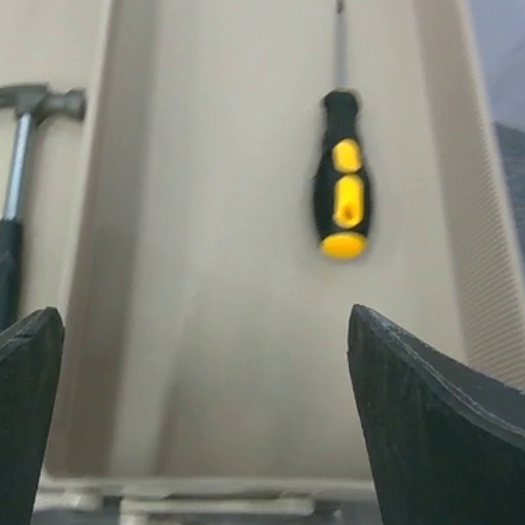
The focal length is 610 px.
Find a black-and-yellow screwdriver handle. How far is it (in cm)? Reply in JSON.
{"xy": [342, 189], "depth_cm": 24.7}
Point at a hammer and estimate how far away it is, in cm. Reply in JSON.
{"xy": [28, 98], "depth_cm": 33.1}
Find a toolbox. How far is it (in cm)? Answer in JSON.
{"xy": [177, 277], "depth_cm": 24.6}
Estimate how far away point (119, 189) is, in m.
0.257
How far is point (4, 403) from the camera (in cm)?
10.8
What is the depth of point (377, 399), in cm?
12.2
